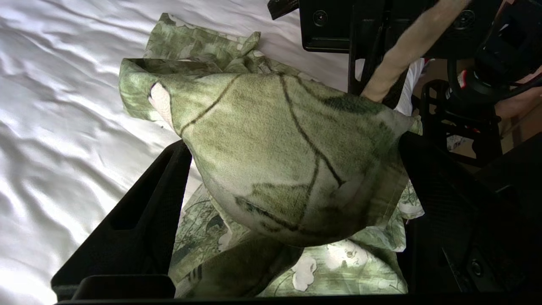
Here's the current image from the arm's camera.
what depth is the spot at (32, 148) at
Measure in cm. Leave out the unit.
30.7
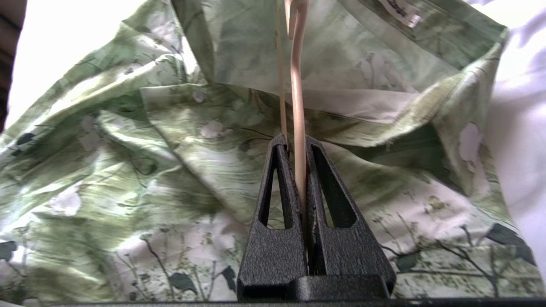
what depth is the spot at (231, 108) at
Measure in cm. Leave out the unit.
26.3
